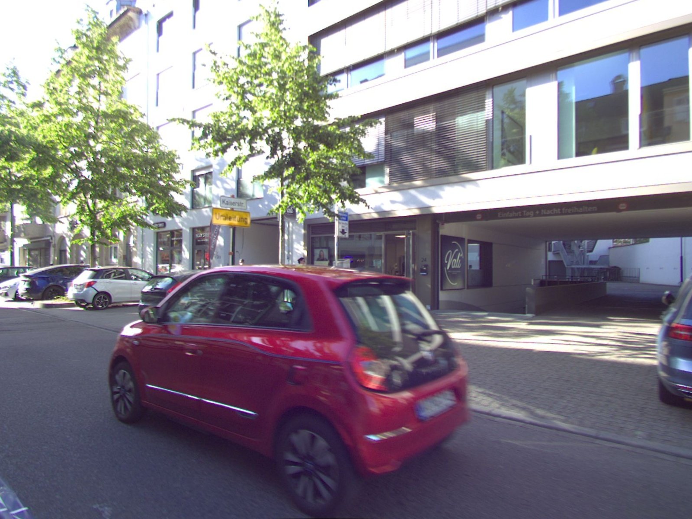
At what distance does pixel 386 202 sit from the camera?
46.2 ft

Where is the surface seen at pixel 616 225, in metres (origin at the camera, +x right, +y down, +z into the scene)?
(9.98, -1.22, 16.43)

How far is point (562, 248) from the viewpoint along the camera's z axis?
44302 millimetres

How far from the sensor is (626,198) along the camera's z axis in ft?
35.7

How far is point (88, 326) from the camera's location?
1163cm

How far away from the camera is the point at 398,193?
13.8 meters

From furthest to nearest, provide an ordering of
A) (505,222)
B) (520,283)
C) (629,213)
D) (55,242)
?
(55,242) → (520,283) → (505,222) → (629,213)

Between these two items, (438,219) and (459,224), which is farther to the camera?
(459,224)

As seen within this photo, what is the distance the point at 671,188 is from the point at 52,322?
16.0 metres

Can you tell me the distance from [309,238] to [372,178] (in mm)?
3316

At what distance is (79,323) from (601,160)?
14297mm

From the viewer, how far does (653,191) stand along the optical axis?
9804 mm

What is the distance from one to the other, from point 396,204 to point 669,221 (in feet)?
30.9

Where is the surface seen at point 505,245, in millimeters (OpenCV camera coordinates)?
(6977, -578, 19251)

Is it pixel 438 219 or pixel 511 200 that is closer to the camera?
pixel 511 200

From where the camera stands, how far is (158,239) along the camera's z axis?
24359 millimetres

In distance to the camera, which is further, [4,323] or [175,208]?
[175,208]

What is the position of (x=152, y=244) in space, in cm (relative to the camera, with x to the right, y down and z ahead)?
(-1104, -82, 2410)

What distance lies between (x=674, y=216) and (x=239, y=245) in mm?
16717

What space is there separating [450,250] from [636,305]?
7150mm

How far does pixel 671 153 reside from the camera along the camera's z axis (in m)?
9.63

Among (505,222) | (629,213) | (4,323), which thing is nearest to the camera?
(4,323)

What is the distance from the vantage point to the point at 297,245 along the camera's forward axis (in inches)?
655
